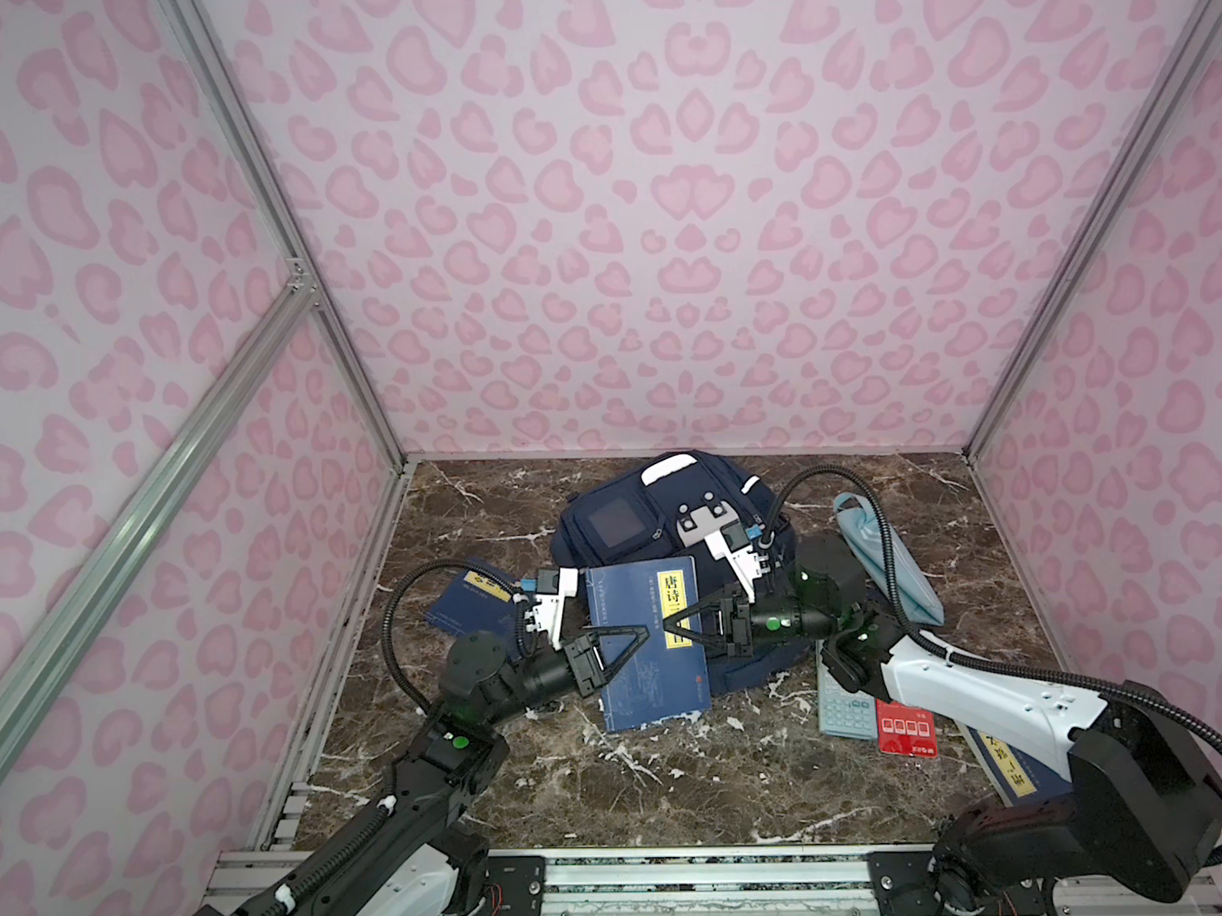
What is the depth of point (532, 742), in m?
0.87
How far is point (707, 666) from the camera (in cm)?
71.7
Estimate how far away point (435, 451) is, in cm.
126.9
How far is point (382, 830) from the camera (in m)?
0.51
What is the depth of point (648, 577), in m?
0.71
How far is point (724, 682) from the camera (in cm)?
87.1
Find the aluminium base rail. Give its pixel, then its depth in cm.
(831, 885), 76.3 cm
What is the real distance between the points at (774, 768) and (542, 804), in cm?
32.1
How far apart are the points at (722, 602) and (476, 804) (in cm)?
45.3
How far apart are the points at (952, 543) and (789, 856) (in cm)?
61.1
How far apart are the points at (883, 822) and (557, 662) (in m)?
0.50
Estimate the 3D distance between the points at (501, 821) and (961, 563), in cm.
84.7
